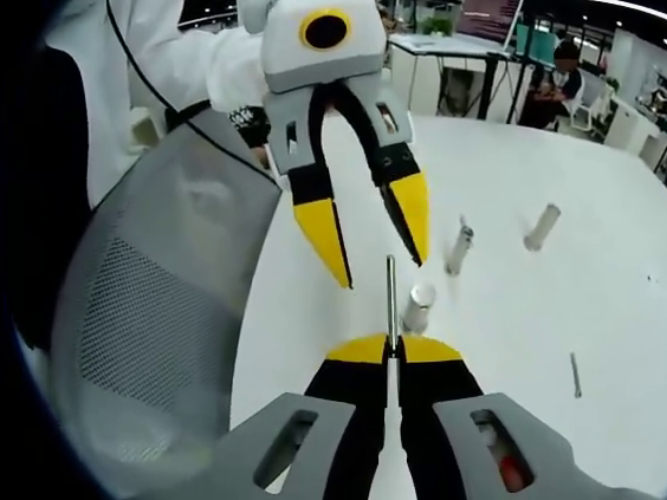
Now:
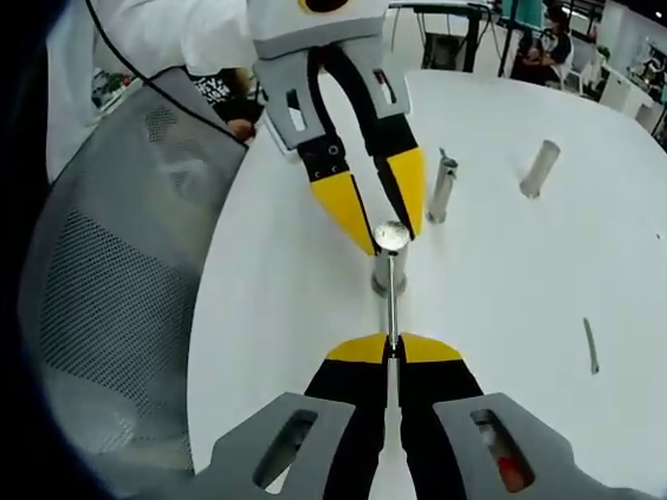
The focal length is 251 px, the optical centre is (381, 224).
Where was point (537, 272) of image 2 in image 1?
[534, 317]
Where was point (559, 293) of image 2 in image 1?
[552, 335]
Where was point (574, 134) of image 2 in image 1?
[578, 182]
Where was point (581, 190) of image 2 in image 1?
[580, 241]
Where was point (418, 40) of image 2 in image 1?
[433, 75]
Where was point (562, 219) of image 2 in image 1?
[560, 269]
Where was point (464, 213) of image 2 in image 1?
[475, 266]
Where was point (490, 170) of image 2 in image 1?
[499, 225]
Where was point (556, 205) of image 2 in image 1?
[556, 256]
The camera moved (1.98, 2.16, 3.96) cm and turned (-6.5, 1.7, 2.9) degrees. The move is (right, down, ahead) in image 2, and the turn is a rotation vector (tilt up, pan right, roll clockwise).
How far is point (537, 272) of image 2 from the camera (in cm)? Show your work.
In image 1: (534, 317)
Lens distortion: too large to triangulate
Estimated depth ≈ 18.7 cm
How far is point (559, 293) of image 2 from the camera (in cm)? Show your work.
In image 1: (552, 335)
Lens distortion: too large to triangulate
Estimated depth ≈ 17.3 cm
